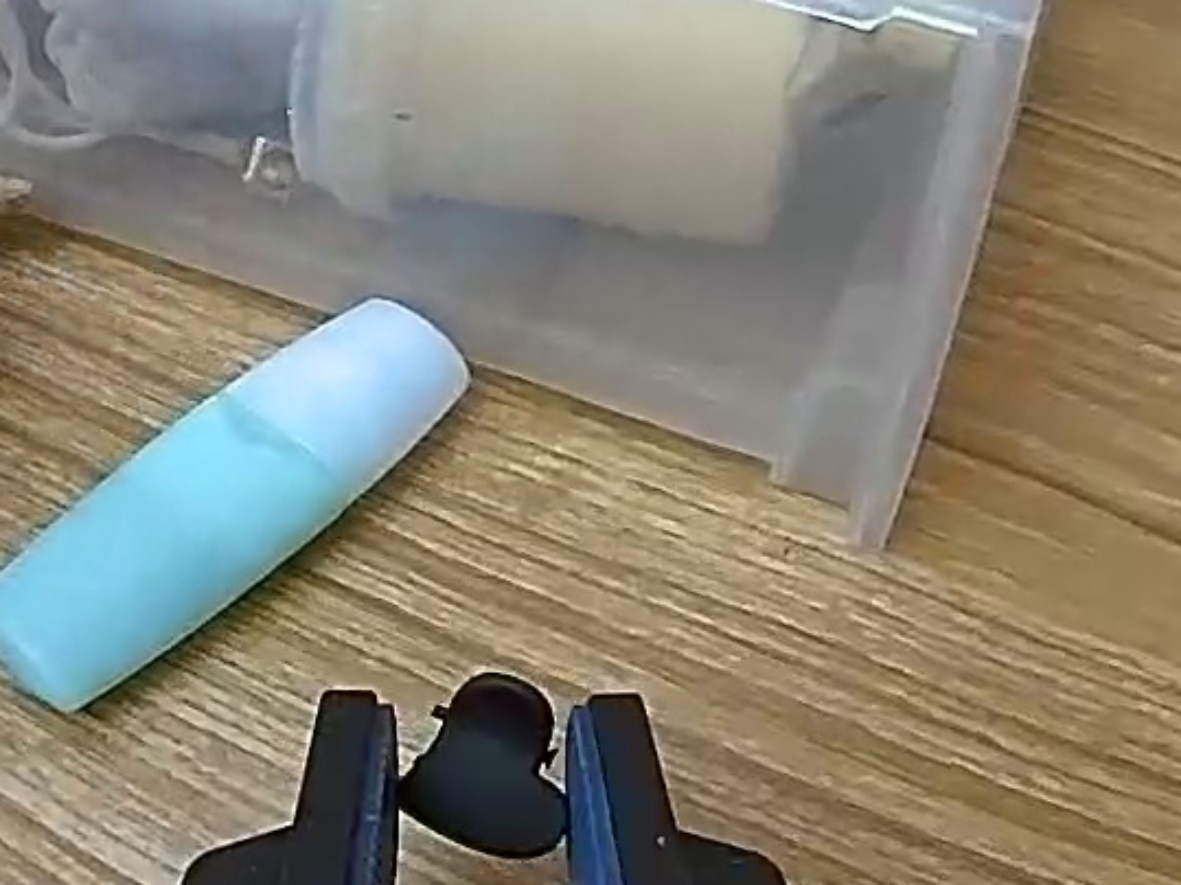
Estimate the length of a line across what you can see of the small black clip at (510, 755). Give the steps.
True size: about 1.6 cm
Endpoints: (463, 845), (544, 692)
Apparent size = sqrt((544 - 463)^2 + (845 - 692)^2) = 173 px
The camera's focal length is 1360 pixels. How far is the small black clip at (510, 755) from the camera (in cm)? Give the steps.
Depth = focal length * true size / apparent size = 1360 * 1.6 / 173 = 12.6 cm
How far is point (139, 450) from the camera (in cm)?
18.7
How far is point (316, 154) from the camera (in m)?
0.18
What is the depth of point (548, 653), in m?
0.16
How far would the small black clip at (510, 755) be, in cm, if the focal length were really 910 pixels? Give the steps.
Depth = focal length * true size / apparent size = 910 * 1.6 / 173 = 8.4 cm
